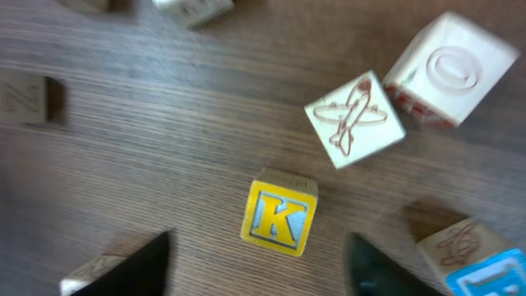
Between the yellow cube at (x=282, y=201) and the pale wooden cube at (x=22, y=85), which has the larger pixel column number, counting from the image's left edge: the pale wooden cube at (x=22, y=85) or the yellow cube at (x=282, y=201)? The yellow cube.
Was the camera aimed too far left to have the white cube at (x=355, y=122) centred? Yes.
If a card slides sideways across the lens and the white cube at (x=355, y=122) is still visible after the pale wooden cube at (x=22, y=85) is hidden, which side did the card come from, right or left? Left.
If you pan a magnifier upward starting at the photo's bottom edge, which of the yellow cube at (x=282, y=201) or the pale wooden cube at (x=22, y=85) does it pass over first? The yellow cube.
